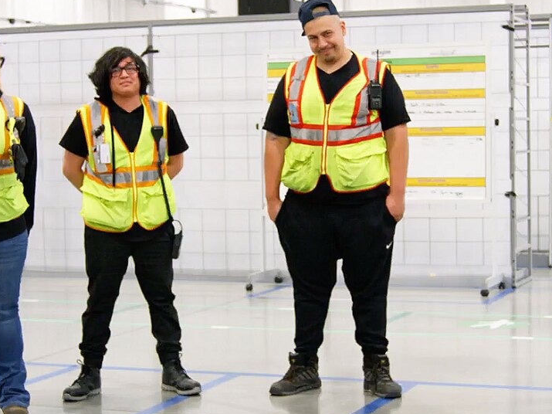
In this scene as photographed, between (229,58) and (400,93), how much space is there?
509 cm

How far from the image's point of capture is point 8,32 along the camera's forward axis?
1058cm

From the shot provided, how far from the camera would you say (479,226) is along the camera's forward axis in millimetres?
9366

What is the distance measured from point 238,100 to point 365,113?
5128 mm

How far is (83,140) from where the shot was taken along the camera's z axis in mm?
5158

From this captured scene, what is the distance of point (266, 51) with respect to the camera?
31.1 feet

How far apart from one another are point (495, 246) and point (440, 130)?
1.08m

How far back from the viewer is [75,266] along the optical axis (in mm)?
10617

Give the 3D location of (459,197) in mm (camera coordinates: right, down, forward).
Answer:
(1461, -77, 8977)

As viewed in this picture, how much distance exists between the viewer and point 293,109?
5033 millimetres

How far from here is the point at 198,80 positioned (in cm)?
1010

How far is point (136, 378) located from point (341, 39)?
205 centimetres

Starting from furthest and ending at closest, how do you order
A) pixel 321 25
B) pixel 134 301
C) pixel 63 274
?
pixel 63 274 > pixel 134 301 > pixel 321 25

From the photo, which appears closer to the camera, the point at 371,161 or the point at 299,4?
the point at 371,161

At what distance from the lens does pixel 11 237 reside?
15.4 feet

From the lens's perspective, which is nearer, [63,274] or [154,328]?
[154,328]

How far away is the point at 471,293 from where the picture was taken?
8.99 metres

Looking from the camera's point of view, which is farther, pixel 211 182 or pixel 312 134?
pixel 211 182

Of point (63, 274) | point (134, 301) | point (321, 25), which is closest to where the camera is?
point (321, 25)

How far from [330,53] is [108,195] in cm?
117

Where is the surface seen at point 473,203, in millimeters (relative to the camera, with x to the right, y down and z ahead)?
(1559, -27, 8905)

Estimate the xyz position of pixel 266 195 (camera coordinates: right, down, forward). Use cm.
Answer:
(-4, -5, 519)

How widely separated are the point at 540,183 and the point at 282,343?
5.23 m
